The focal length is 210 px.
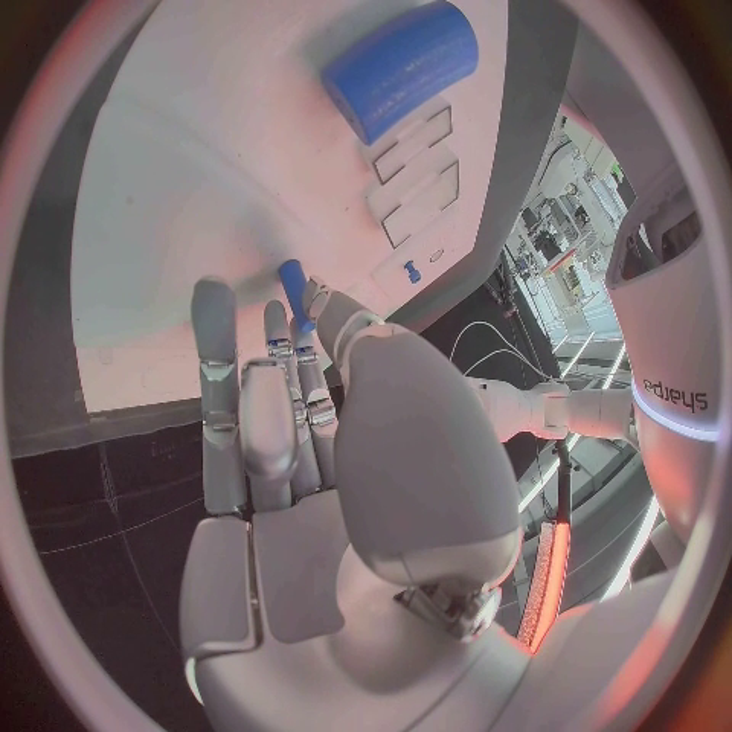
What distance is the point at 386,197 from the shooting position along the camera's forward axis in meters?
0.116

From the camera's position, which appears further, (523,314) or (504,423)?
(523,314)

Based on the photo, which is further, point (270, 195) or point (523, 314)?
point (523, 314)

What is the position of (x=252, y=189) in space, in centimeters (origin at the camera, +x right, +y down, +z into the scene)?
(-5.5, -7.3, 8.3)

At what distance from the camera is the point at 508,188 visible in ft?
0.634

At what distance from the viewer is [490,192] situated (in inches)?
7.29

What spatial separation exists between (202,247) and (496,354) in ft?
2.628

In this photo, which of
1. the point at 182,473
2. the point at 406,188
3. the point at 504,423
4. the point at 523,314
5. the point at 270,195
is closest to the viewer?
the point at 270,195

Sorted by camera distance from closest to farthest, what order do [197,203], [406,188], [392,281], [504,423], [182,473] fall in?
[197,203]
[406,188]
[392,281]
[504,423]
[182,473]

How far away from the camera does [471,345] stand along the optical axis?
674mm

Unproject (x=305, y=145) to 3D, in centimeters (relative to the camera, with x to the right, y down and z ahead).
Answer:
(-2.6, -8.8, 7.8)

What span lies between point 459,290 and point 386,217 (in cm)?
48.2

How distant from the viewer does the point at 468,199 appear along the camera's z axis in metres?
0.177

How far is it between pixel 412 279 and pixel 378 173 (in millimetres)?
130

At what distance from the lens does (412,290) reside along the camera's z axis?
318 millimetres

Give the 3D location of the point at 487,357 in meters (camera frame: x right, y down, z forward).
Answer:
(0.460, -0.020, 0.647)

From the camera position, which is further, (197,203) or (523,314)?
(523,314)

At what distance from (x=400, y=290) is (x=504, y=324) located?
1.915ft

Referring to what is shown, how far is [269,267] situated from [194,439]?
790 millimetres

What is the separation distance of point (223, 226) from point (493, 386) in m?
0.454

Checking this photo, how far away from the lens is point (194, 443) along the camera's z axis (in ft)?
1.994

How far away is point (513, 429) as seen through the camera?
14.00 inches

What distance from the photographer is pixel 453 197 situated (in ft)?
0.441
